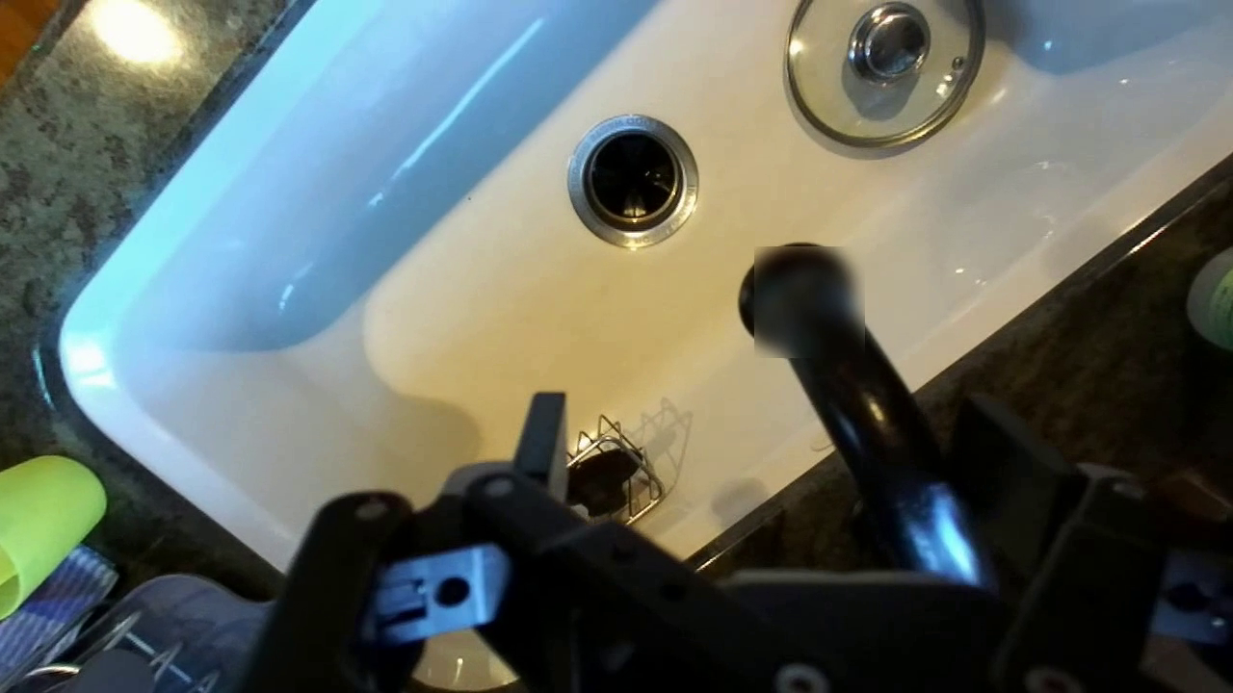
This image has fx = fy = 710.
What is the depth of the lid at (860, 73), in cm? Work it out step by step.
Real span ≈ 14.9 cm
Endpoints: (788, 73), (975, 73)
Span in the image = 975 - 788 = 187 px
Distance = focal length × real span / span in the image = 710 × 14.9 / 187 = 56.6 cm
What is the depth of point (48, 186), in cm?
40.7
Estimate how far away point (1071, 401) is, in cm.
44.1
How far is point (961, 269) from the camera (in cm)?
58.0
